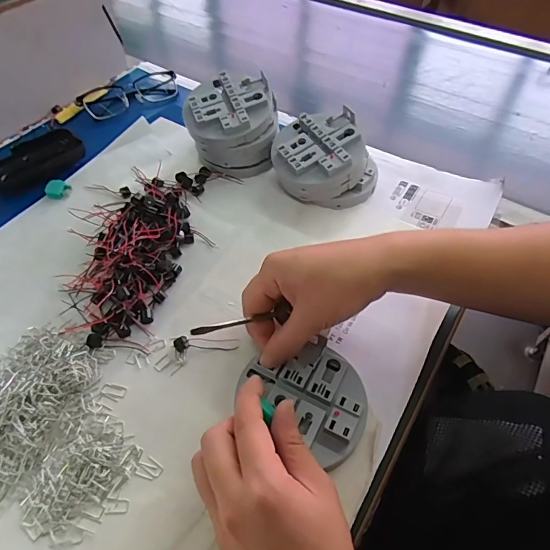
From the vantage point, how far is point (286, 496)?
232 mm

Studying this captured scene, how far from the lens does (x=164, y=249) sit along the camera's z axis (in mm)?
416

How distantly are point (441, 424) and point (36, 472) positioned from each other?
1.300 ft

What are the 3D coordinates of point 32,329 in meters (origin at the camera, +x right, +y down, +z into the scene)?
(-0.220, 0.050, 0.375)

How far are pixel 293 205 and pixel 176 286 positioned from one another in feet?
0.540

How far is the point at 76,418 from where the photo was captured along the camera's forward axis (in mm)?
325

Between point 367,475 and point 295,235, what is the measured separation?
0.793 ft

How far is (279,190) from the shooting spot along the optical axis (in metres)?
0.481

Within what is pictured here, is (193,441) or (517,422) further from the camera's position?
(517,422)

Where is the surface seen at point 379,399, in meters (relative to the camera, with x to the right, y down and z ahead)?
(0.087, 0.103, 0.340)

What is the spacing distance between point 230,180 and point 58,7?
0.318m

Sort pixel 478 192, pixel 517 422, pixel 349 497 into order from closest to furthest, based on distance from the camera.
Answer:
pixel 349 497 → pixel 517 422 → pixel 478 192

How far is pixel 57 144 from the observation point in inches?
20.06

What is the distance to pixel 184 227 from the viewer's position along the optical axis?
0.427 meters

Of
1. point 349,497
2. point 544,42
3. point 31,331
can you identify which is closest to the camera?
point 349,497

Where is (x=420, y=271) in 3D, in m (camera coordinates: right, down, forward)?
(0.106, -0.002, 0.299)

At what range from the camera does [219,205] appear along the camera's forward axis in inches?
18.35

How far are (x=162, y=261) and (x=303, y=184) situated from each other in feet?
0.553

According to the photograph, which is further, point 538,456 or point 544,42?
point 544,42

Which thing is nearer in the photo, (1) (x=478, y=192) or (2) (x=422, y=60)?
(1) (x=478, y=192)

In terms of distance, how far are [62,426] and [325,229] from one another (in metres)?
0.310

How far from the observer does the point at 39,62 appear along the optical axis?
54.3 centimetres

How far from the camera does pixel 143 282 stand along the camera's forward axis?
15.40 inches
